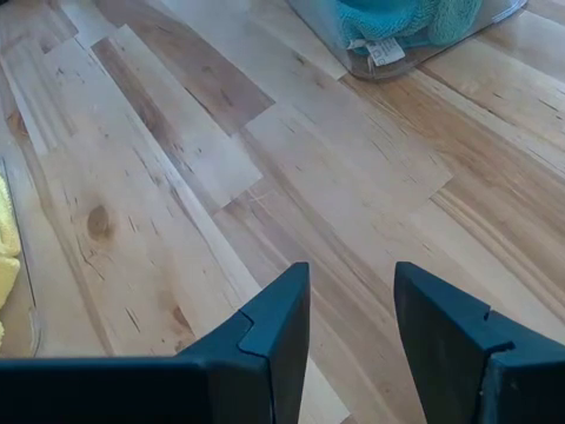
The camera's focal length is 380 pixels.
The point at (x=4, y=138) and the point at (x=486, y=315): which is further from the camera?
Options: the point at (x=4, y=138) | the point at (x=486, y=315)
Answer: the point at (x=4, y=138)
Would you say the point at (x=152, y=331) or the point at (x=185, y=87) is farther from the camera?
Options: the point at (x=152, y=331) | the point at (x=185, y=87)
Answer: the point at (x=185, y=87)
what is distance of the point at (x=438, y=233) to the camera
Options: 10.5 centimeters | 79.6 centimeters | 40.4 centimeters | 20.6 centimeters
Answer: 20.6 centimeters
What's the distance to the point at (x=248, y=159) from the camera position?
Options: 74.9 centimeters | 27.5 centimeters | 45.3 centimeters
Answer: 27.5 centimeters
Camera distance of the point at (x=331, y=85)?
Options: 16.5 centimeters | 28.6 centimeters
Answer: 28.6 centimeters
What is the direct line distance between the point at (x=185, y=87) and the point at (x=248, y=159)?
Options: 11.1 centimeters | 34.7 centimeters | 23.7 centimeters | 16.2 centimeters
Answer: 11.1 centimeters
